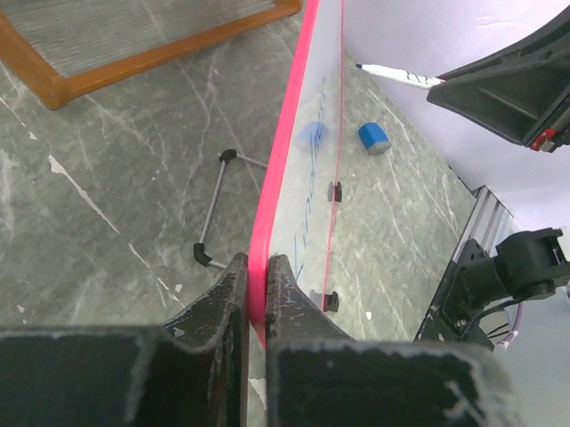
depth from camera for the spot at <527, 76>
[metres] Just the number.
0.269
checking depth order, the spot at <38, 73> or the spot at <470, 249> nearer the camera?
spot at <38, 73>
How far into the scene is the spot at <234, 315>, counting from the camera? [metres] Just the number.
0.087
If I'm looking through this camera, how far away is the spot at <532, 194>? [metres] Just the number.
0.775
